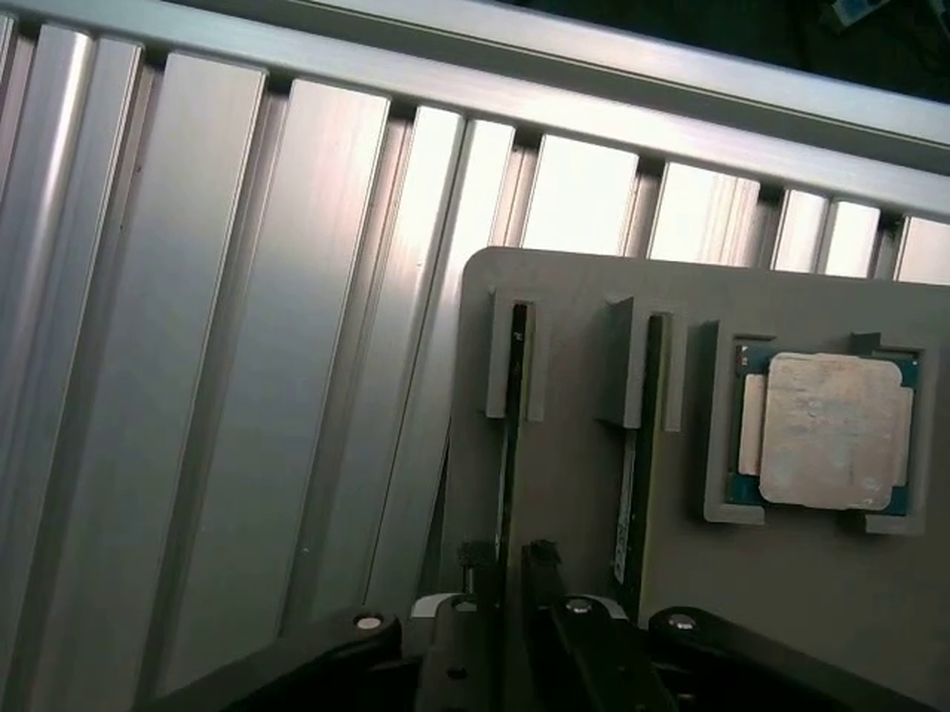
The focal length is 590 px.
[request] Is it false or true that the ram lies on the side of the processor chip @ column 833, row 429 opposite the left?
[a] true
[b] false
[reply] b
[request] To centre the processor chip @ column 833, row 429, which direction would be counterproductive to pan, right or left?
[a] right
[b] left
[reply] b
